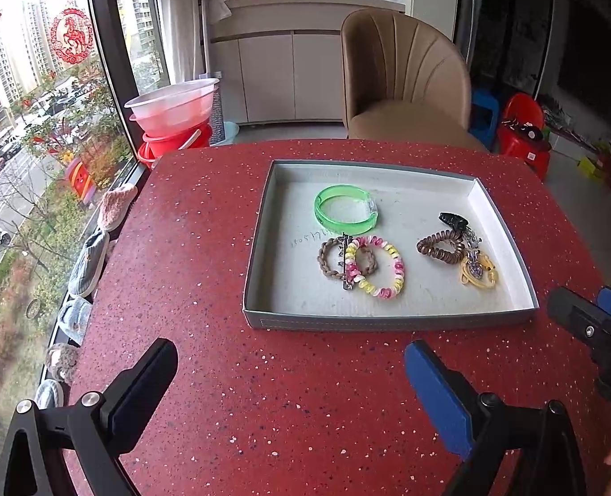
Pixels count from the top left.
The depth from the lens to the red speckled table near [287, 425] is 7.1 in.
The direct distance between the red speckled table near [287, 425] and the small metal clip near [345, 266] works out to 5.9 in.
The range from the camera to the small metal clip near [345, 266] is 10.0 in.
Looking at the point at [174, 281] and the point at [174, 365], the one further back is the point at [174, 281].
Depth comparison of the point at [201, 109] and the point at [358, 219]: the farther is the point at [201, 109].
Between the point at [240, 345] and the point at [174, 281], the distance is 4.1 in.
